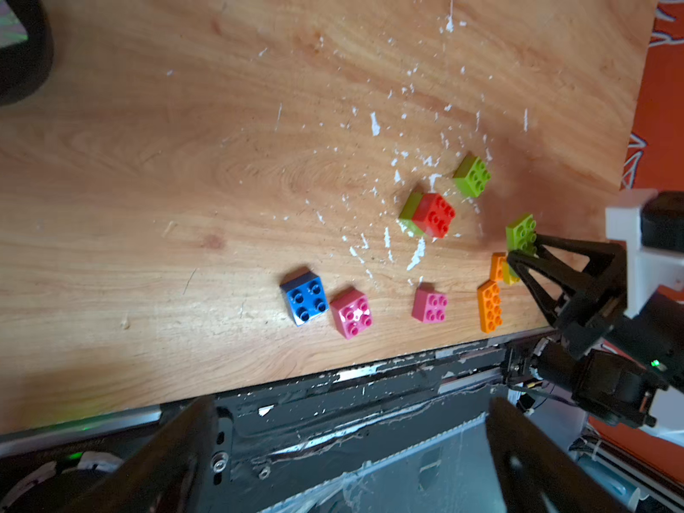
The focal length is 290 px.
Which has more distance from the camera: the point at (325, 124) or the point at (491, 281)?
Answer:
The point at (491, 281).
Which has more distance from the camera: the point at (168, 19) or the point at (314, 362)?
Answer:
The point at (314, 362).
Which has more distance from the camera: the point at (172, 193) or the point at (329, 231)?
Answer:
The point at (329, 231).
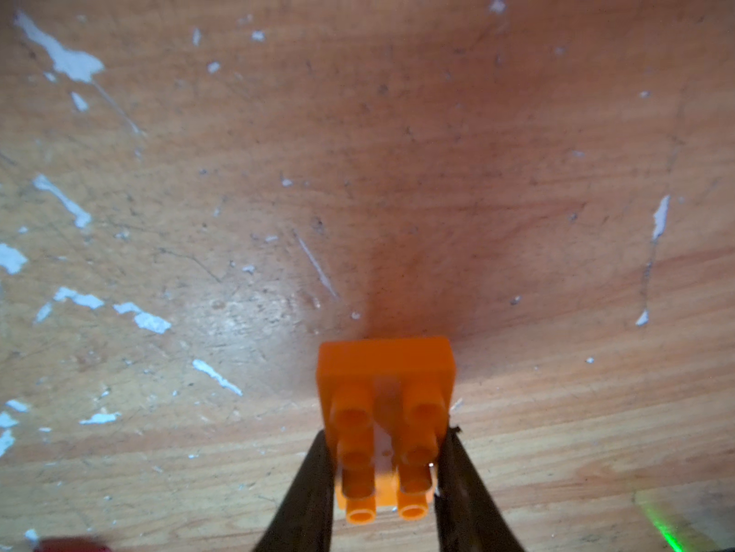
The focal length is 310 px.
Which has more distance from the camera: the point at (44, 512) or the point at (525, 67)?
Answer:
The point at (44, 512).
Which has more distance from the camera: the point at (469, 354) or the point at (137, 93)?
Answer:
The point at (469, 354).
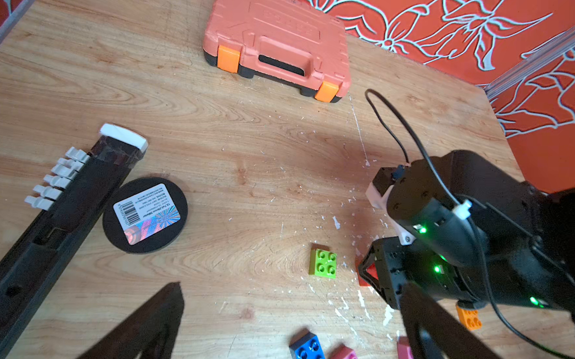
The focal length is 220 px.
Which has more distance from the camera: the point at (494, 50) or the point at (199, 145)?
Answer:
The point at (494, 50).
Which has more distance from the camera: the point at (337, 47) or the point at (542, 213)?
Answer:
The point at (337, 47).
